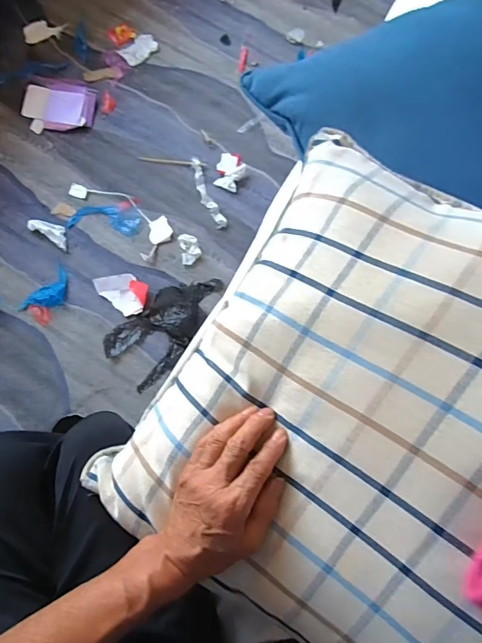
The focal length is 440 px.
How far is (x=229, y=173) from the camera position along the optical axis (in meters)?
1.187

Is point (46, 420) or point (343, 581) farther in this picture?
point (46, 420)

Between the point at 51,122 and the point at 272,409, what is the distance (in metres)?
1.070

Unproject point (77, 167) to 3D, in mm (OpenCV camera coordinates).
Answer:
(-430, -392, 1108)

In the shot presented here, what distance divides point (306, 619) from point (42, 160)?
1.143 meters

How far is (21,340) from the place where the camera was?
96.3cm

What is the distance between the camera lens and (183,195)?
3.792 feet

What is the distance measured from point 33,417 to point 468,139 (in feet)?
2.973

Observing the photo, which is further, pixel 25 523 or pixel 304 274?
pixel 25 523

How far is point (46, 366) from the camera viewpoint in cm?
95.6

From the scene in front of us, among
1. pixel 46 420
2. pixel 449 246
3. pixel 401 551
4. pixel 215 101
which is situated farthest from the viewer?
pixel 215 101

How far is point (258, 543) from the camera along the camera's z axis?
37.4 cm

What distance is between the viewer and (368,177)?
45.1 cm

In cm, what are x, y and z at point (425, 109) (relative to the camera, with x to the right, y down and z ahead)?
(20.4, -23.9, 55.7)

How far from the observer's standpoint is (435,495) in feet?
1.162

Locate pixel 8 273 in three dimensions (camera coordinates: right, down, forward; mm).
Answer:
(-566, -114, 998)

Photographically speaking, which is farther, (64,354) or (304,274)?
(64,354)

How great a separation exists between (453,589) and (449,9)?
25.11 inches

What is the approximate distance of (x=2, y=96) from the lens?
111.2 centimetres

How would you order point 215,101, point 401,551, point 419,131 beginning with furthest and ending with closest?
point 215,101 → point 419,131 → point 401,551

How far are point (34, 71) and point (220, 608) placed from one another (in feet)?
4.298

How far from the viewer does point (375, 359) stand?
1.263 feet

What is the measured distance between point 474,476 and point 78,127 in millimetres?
1175
